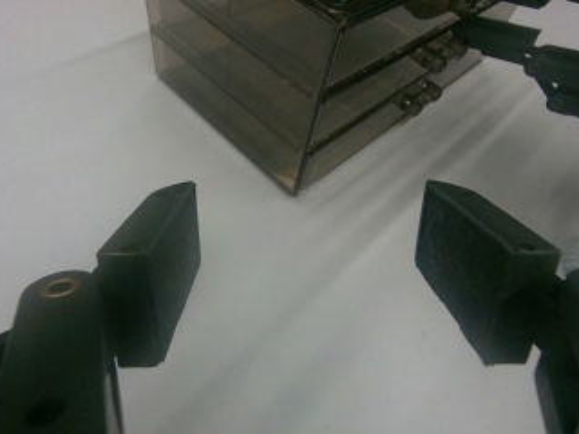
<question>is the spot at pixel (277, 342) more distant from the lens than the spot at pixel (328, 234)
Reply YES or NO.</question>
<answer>NO</answer>
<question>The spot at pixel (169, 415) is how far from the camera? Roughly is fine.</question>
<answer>about 0.15 meters</answer>
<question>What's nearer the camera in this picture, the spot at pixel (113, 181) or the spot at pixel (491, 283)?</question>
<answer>the spot at pixel (491, 283)</answer>
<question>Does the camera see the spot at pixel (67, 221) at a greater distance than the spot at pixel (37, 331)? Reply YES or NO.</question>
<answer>YES</answer>
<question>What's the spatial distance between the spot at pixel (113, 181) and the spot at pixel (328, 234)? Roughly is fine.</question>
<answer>about 0.12 meters</answer>
